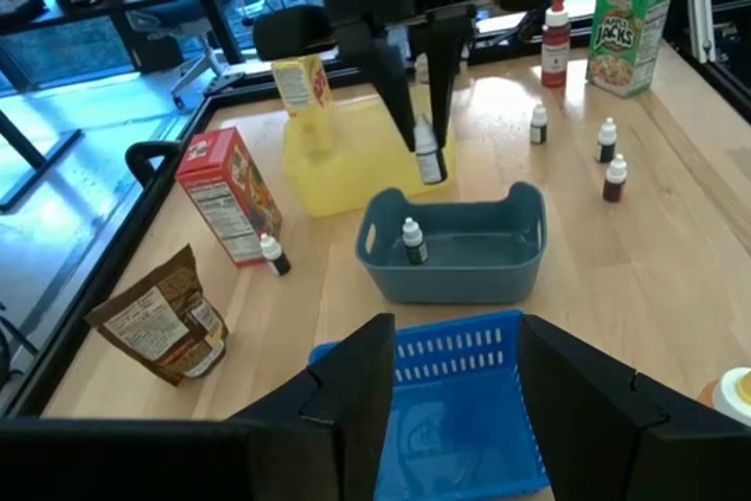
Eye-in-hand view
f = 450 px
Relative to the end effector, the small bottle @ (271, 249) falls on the left.
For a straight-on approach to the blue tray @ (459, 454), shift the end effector 2.1 centimetres right and 17.7 centimetres down.
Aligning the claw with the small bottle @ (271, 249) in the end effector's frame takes 14.7 centimetres left and 8.8 centimetres down.
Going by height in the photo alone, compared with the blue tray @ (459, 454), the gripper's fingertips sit higher.
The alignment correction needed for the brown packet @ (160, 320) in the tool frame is 20.3 centimetres left and 10.8 centimetres down.
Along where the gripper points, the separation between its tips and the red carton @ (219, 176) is 29.5 centimetres.
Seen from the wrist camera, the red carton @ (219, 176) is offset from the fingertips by 18.1 centimetres left.
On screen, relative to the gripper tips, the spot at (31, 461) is lower.
